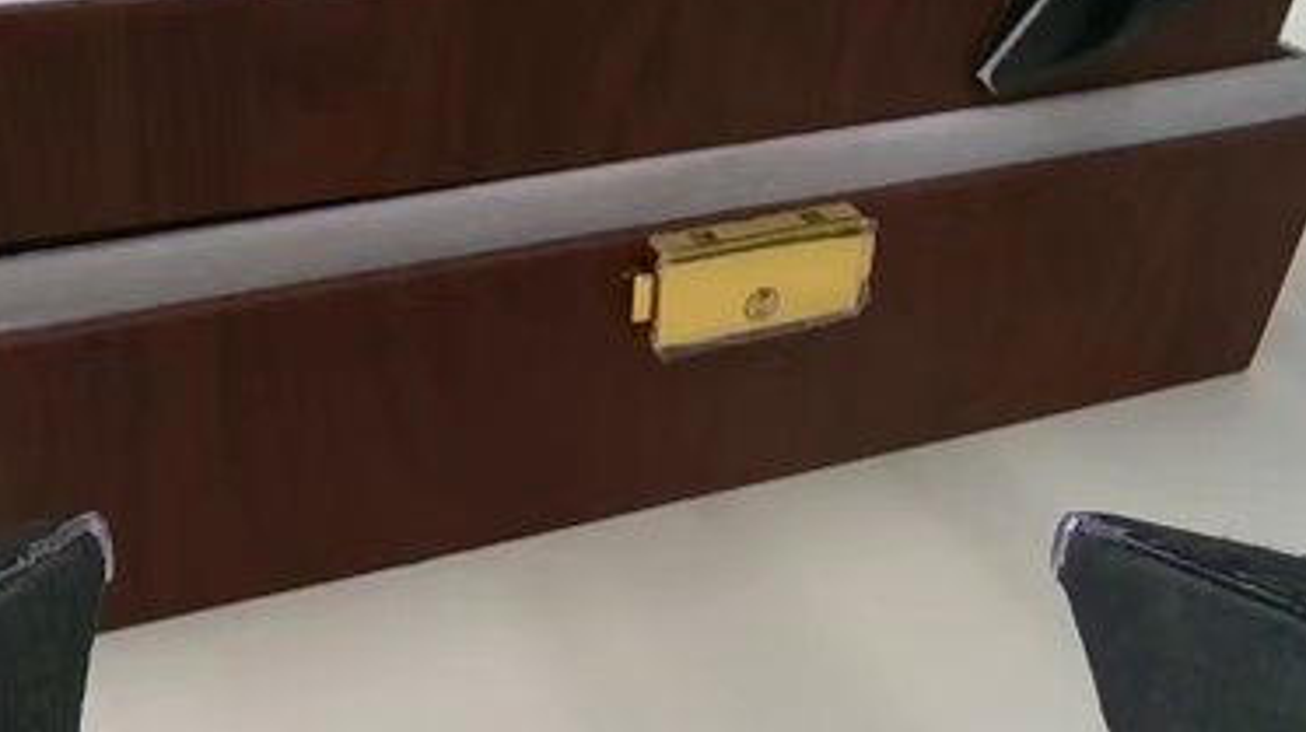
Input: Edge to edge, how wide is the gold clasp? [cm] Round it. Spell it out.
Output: Two centimetres.
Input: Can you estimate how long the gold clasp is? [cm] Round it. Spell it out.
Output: Four centimetres.
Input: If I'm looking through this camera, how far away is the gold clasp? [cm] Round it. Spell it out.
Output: Nineteen centimetres.
